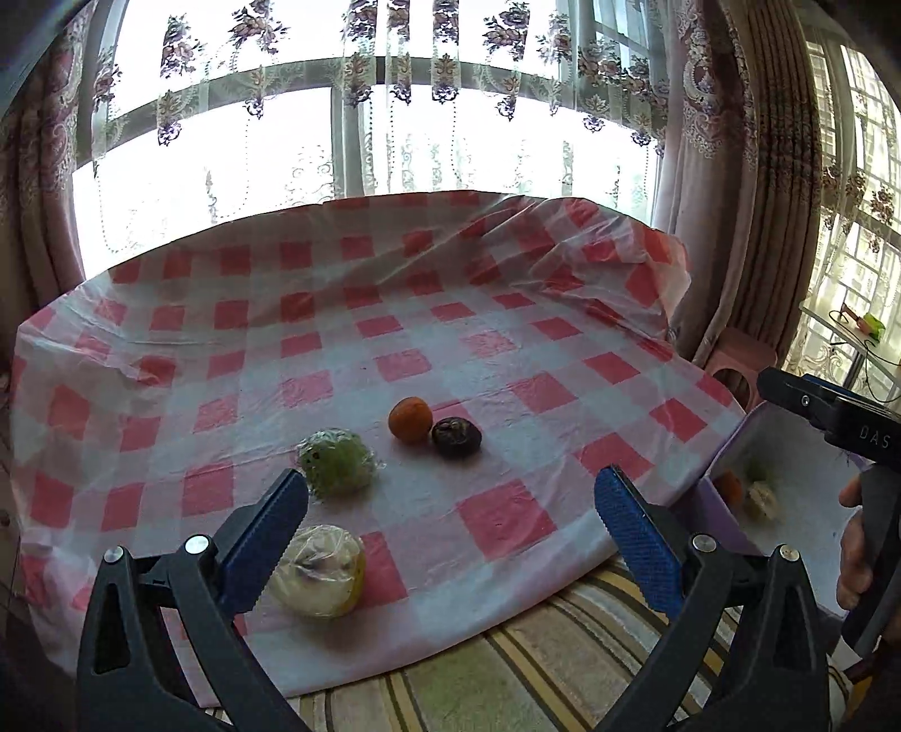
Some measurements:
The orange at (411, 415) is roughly 1.5 in across.
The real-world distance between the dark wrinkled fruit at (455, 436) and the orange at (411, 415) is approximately 1.6 in.
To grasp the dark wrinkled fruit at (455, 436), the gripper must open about 1.6 in.
